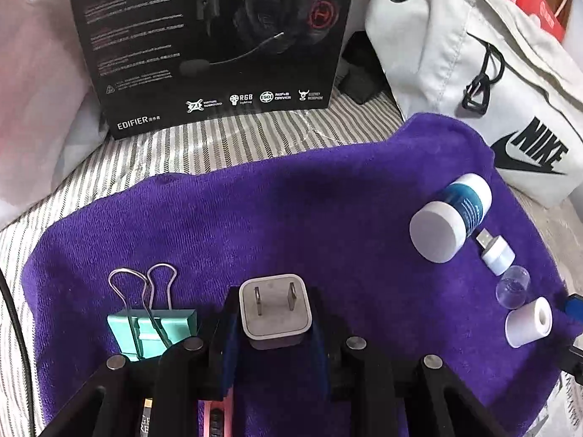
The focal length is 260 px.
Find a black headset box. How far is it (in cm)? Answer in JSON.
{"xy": [214, 30], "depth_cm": 14.2}
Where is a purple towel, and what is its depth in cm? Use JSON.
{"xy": [319, 210], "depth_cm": 15.1}
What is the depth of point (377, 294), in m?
0.132
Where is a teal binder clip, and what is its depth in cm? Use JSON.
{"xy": [151, 326], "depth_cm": 9.8}
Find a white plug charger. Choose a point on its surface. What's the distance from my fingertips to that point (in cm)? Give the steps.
Where the fingertips would meet: at (273, 296), depth ≈ 13.1 cm
White plug charger: at (273, 307), depth ≈ 9.8 cm
Ahead = object depth - fingertip depth = 9.8 - 13.1 = -3.3 cm
Right of the fingertips ≈ 0.0 cm
Down from the fingertips ≈ -0.4 cm
Straight-line distance = sqrt(ahead^2 + right^2 + down^2) = sqrt((-3.3)^2 + 0.0^2 + (-0.4)^2) = 3.3 cm
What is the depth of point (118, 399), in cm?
4.9
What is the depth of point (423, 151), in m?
0.159
